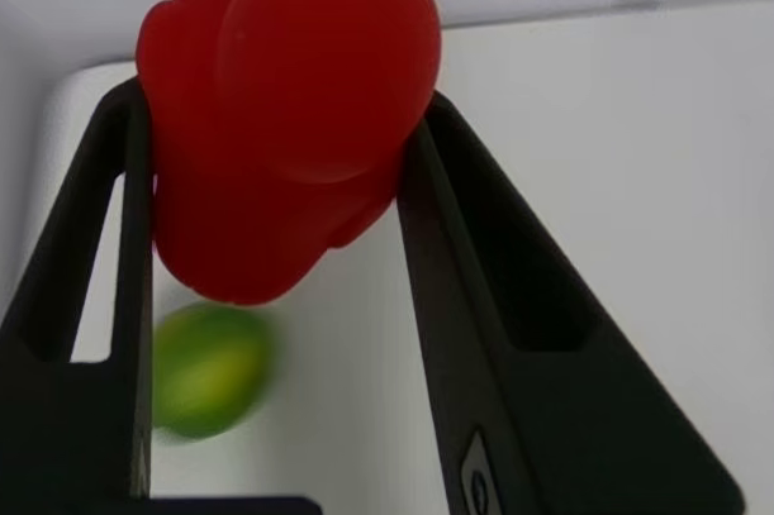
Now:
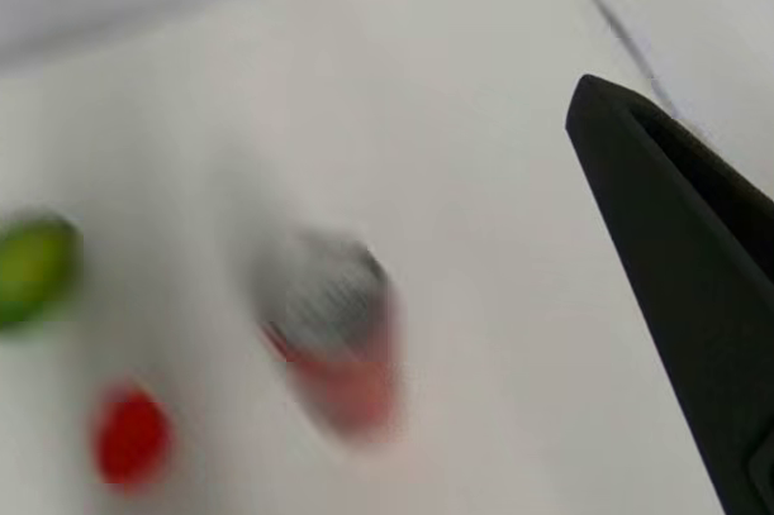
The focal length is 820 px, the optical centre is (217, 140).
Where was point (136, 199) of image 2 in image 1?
[352, 278]
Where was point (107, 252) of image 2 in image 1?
[304, 339]
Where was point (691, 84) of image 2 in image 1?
out of view
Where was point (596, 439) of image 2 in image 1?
out of view
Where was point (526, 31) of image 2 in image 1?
out of view
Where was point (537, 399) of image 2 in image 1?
out of view
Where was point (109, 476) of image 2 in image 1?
out of view
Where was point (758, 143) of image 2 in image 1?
out of view
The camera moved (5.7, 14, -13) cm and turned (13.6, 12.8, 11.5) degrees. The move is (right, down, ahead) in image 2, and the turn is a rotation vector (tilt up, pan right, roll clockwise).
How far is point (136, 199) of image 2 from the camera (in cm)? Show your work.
In image 1: (352, 278)
Lens distortion: small
Without the rotation = (352, 278) rotated by (-13.6, -12.8, -11.5) degrees = (217, 473)
Parallax in y = 473 - 199 = 274 px
Pixels from centre = 473 - 140 = 333 px
Depth = (focal length × move down - pixels from centre × move ahead) / parallax = (820 × 14 - 333 × (-13)) / 274 = (11480 - (-4329)) / 274 = 15809 / 274 = 57.7 cm
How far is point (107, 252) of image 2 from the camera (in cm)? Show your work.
In image 1: (304, 339)
Lens distortion: small
Without the rotation = (304, 339) rotated by (-13.6, -12.8, -11.5) degrees = (182, 555)
Parallax in y = 555 - 252 = 303 px
Pixels from centre = 555 - 140 = 415 px
Depth = (focal length × move down - pixels from centre × move ahead) / parallax = (820 × 14 - 415 × (-13)) / 303 = (11480 - (-5395)) / 303 = 16875 / 303 = 55.7 cm
